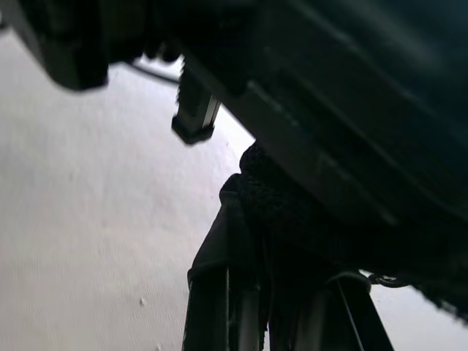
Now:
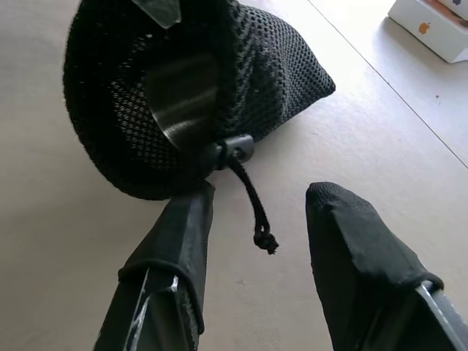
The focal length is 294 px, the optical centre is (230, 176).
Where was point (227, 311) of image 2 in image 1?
out of view
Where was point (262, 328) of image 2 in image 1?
out of view
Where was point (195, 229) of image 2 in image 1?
on the gripper
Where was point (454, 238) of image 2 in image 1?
out of view
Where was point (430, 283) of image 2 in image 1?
on the gripper
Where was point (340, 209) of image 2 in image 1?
on the gripper
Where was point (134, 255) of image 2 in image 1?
on the gripper
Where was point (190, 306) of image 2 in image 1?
on the gripper
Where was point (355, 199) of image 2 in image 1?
on the gripper
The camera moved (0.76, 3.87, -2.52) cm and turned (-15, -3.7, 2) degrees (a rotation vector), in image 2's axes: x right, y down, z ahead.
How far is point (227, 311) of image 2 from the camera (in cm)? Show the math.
Match in image 1: out of view, so can't triangulate
Estimated depth ≈ 12.3 cm
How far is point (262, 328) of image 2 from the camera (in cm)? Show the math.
Match in image 1: out of view, so can't triangulate
Estimated depth ≈ 12.1 cm
